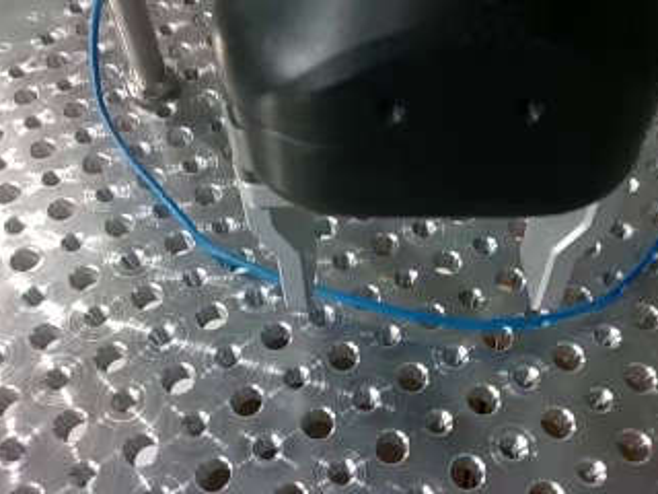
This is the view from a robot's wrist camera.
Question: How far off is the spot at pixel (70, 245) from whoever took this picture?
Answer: approx. 20.0 centimetres

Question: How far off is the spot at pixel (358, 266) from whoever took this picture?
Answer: approx. 19.2 centimetres

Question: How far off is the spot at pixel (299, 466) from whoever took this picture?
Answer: approx. 15.9 centimetres

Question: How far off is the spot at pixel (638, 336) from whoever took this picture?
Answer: approx. 17.5 centimetres

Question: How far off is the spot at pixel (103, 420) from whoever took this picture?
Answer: approx. 16.8 centimetres

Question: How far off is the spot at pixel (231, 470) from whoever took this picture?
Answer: approx. 15.9 centimetres

